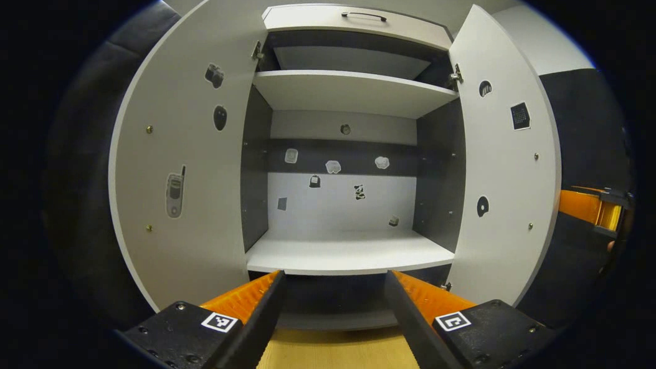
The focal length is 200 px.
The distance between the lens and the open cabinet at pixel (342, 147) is 0.617 m.
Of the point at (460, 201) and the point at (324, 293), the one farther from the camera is the point at (324, 293).
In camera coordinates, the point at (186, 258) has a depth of 0.167 m.
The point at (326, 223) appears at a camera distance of 0.626 m.
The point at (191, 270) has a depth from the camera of 0.170 m.
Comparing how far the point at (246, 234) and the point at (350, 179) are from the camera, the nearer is the point at (246, 234).
